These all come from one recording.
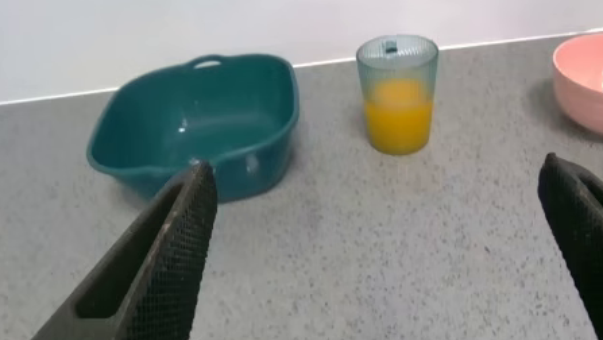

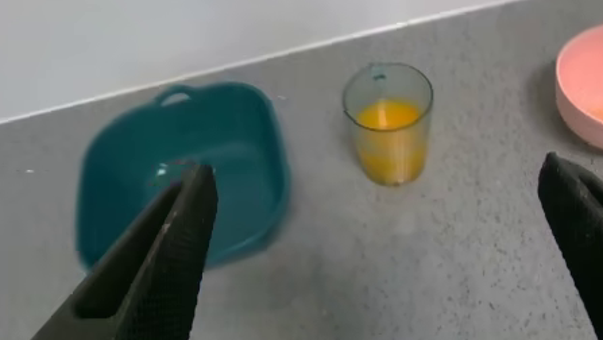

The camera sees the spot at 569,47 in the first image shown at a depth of 47.3 cm.
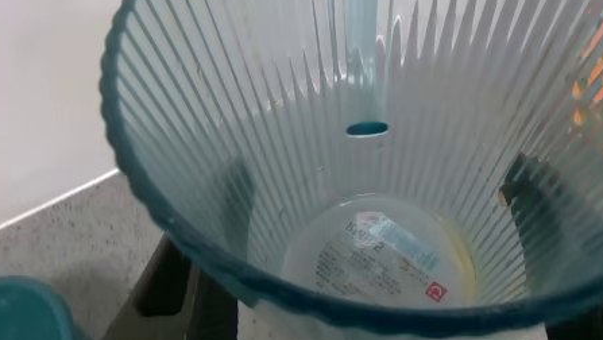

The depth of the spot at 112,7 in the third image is 29.5 cm.
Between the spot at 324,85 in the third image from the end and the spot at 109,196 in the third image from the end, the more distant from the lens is the spot at 324,85 in the third image from the end.
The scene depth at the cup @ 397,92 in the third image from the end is 42.7 cm.
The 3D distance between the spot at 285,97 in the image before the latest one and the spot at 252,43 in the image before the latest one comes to 9.6 cm.
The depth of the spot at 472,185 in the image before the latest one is 44.7 cm.
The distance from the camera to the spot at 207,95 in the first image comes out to 57.2 cm.
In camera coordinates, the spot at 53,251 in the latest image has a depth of 36.4 cm.
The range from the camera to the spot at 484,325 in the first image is 31.2 cm.
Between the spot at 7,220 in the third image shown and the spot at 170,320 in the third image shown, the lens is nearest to the spot at 170,320 in the third image shown.
